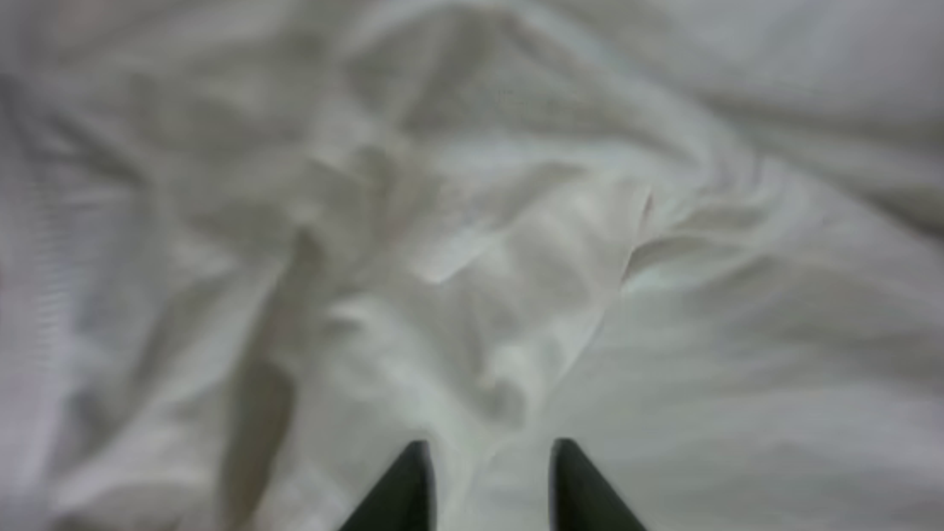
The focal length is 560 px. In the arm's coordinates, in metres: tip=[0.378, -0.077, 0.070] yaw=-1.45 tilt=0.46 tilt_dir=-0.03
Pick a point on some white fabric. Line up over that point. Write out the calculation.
White fabric: at (492, 209)
Spot straight below the gripper: (475, 379)
Gap right in the picture: about 0.006 m
Gap up in the picture: about 0.054 m
Picture right, in the arm's axes = (cos(yaw), sin(yaw)) = (cos(-1.45), sin(-1.45)) = (0.121, -0.993)
Picture up, in the arm's axes = (-sin(yaw), cos(yaw)) = (0.993, 0.121)
Move = gap right * picture right + gap up * picture up = 0.006 * (0.121, -0.993) + 0.054 * (0.993, 0.121) = (0.054, 0.001) m
Target = tip + move = (0.378, -0.077) + (0.054, 0.001) = (0.432, -0.076) m
Distance to move = sqrt(0.054^2 + 0.001^2) = 0.054 m
Lined up before the move (within 0.02 m)? 0.054 >= 0.02, so no
